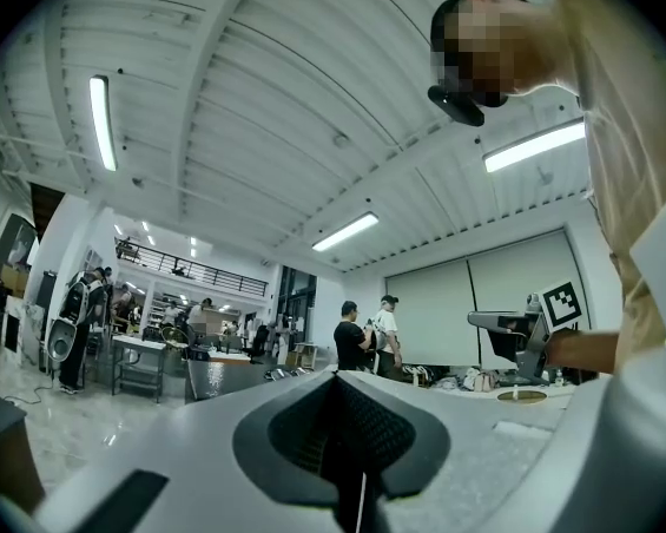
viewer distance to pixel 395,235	3.009 meters
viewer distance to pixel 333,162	1.740 meters
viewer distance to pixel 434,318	2.976 meters
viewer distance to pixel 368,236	3.085 meters
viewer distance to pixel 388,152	1.575 meters
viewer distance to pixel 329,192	2.158 meters
